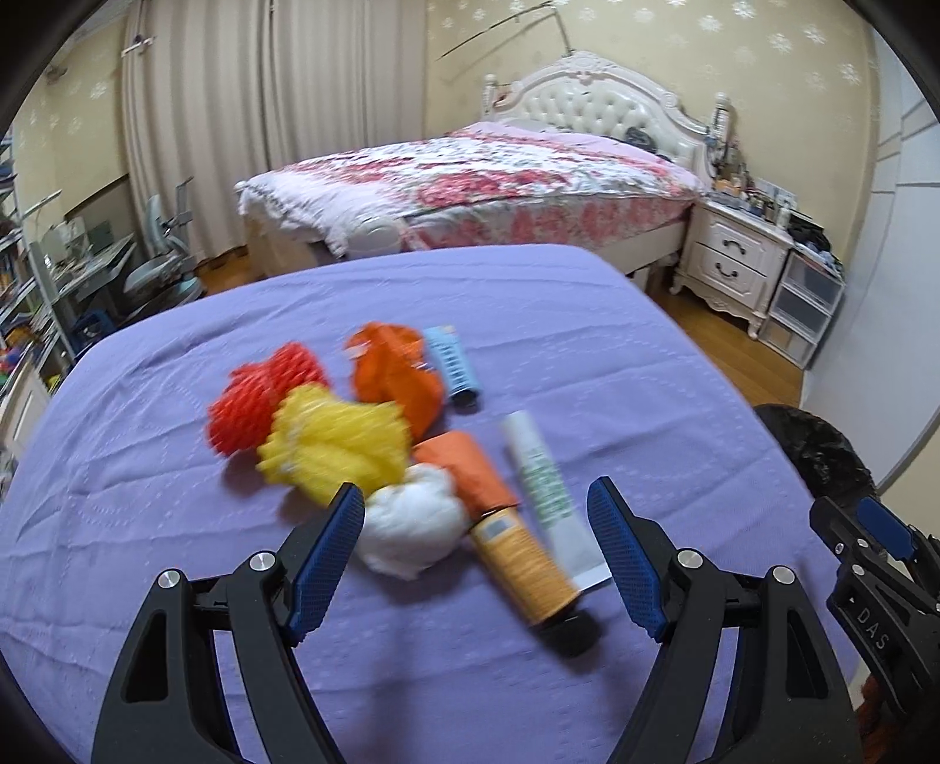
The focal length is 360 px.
### Tallying items from right to left across the image, does the tube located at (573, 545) get tallied before the white tissue ball?
Yes.

### Suppose I flip the picture like a mirror. Where does the white tissue ball land relative to the tube: right or left?
Right.

